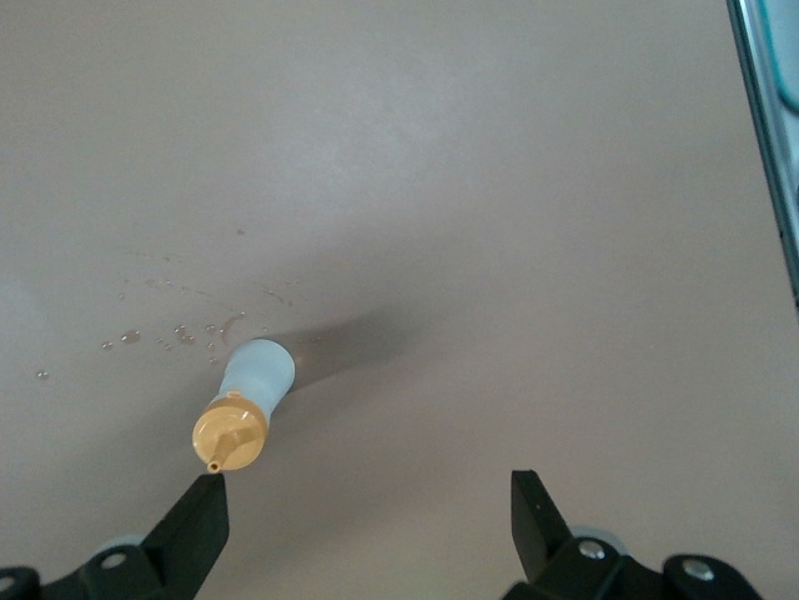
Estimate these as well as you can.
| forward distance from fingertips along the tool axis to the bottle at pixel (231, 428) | 20 centimeters |
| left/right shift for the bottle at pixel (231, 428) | 12 centimeters to the left |
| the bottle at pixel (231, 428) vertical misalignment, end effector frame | 6 centimeters down |
